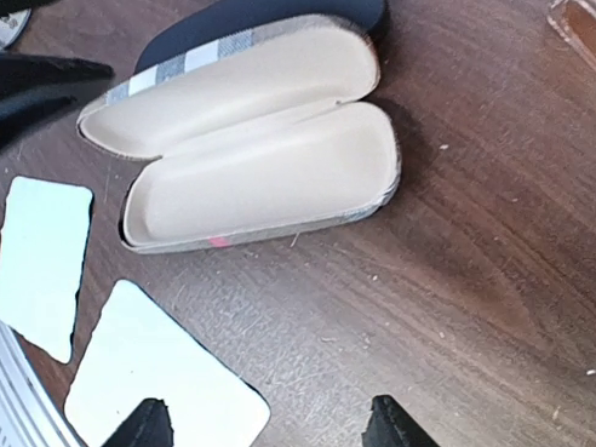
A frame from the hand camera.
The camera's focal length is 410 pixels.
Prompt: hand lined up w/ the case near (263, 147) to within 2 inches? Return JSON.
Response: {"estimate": true}

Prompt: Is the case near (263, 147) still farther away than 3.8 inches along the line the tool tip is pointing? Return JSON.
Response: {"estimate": true}

